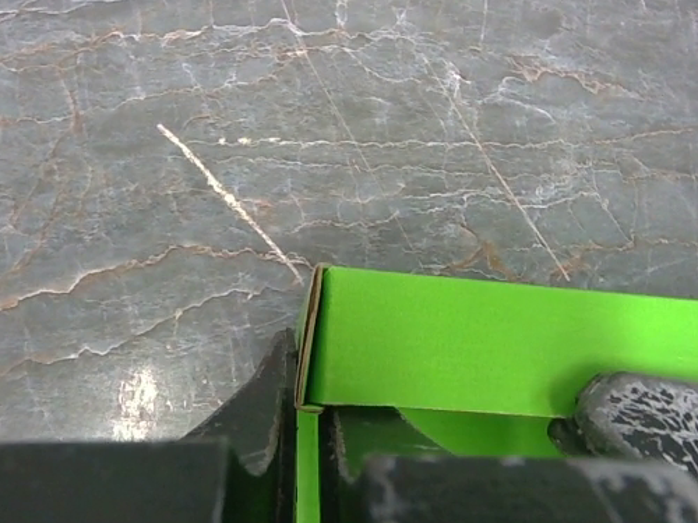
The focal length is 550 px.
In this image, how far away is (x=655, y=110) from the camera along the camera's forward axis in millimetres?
206

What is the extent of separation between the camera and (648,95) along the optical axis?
20.7cm

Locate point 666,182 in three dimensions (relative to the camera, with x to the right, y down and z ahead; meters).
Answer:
(0.112, -0.028, 0.200)

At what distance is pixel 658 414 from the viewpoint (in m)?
0.088

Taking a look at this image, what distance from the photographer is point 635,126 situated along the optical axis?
0.203 metres

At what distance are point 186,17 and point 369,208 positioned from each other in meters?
0.091

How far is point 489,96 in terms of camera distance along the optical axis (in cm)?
19.7

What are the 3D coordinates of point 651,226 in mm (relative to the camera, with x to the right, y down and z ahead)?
(105, -12, 195)

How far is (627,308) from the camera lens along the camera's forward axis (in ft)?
0.336

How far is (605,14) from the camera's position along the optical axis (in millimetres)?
212

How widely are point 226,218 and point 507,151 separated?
0.323 feet

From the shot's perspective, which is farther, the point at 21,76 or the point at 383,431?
the point at 21,76

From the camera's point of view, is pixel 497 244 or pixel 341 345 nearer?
pixel 341 345

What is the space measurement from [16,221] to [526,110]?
173 mm

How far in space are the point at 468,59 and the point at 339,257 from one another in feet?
0.285

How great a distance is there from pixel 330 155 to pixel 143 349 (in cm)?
8.6

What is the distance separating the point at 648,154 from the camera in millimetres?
202

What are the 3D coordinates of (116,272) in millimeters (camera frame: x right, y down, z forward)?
(-71, 3, 163)

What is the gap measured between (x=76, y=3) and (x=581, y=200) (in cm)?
18.4

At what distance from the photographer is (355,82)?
0.190 metres
